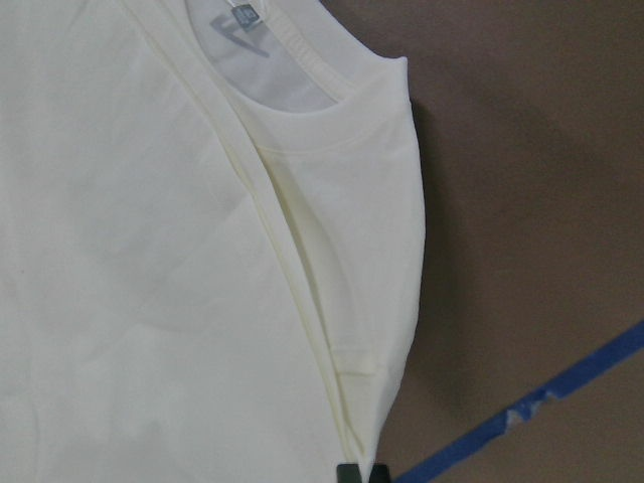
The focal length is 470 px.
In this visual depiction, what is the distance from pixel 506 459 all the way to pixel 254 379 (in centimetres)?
13.7

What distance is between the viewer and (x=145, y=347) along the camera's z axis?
0.30 metres

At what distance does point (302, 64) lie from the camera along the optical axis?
25.1 cm

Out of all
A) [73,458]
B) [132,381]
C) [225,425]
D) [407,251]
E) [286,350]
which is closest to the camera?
[407,251]

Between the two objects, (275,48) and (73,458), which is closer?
(275,48)

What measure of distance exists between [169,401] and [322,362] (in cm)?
12.8

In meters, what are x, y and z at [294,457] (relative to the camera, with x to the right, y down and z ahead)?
(-0.014, 0.109, 0.233)

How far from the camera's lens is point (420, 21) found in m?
0.23

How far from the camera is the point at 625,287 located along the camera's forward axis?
0.21 metres

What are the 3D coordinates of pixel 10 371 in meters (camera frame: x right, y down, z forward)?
(-0.232, 0.098, 0.344)

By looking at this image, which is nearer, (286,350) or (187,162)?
(286,350)

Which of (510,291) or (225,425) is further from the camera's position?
(225,425)

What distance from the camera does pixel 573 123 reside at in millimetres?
215

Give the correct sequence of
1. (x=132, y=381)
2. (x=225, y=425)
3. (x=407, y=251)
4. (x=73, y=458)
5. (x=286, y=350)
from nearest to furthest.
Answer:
1. (x=407, y=251)
2. (x=286, y=350)
3. (x=225, y=425)
4. (x=132, y=381)
5. (x=73, y=458)

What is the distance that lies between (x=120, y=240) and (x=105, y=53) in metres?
0.12

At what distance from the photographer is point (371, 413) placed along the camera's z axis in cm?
17.7

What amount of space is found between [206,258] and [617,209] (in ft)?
0.71

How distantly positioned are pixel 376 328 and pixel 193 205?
141 mm

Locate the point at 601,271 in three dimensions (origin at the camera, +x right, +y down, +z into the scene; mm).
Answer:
(130, 15, 217)

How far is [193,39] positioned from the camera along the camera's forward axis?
269 mm

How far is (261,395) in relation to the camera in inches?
9.88

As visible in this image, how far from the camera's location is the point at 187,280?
285 millimetres

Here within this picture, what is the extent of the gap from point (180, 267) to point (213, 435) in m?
0.10
